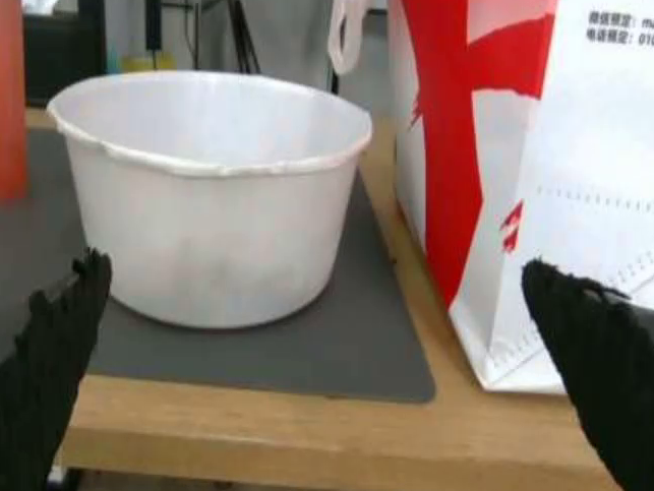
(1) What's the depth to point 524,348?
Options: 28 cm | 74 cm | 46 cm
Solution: 28 cm
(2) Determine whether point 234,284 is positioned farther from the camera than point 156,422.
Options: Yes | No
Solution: Yes
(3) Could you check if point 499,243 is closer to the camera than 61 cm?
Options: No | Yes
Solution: Yes
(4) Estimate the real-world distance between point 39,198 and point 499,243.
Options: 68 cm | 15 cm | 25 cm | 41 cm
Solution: 41 cm
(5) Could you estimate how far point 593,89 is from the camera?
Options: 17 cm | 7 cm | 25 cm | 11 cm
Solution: 25 cm
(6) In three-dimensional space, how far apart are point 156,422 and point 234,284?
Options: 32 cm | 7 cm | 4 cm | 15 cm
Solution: 7 cm
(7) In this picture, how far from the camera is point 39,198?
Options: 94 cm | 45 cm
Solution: 45 cm
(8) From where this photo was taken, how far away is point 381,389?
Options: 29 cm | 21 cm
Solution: 29 cm
